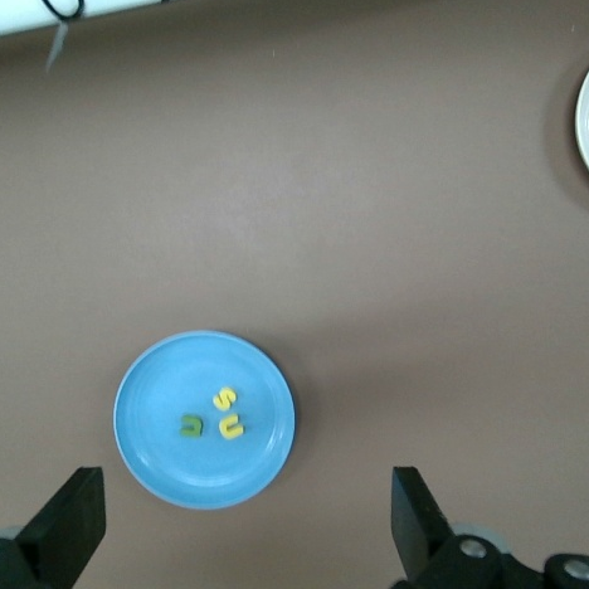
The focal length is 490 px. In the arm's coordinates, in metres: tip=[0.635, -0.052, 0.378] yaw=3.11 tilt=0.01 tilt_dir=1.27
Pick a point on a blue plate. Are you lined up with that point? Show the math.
Blue plate: at (208, 470)
Where the gripper would land: (273, 314)
Gap right in the picture ~ -0.077 m
Gap up in the picture ~ -0.177 m
Picture right, in the arm's axes = (cos(yaw), sin(yaw)) = (cos(3.11), sin(3.11)) = (-1.000, 0.032)
Picture up, in the arm's axes = (-sin(yaw), cos(yaw)) = (-0.032, -1.000)
Move = gap right * picture right + gap up * picture up = -0.077 * (-1.000, 0.032) + (-0.177) * (-0.032, -1.000) = (0.083, 0.175) m
New position = tip + move = (0.635, -0.052) + (0.083, 0.175) = (0.718, 0.123) m
Length of the move = sqrt(0.083**2 + 0.175**2) = 0.194 m
Lined up (within 0.02 m)? 0.194 >= 0.02, so no
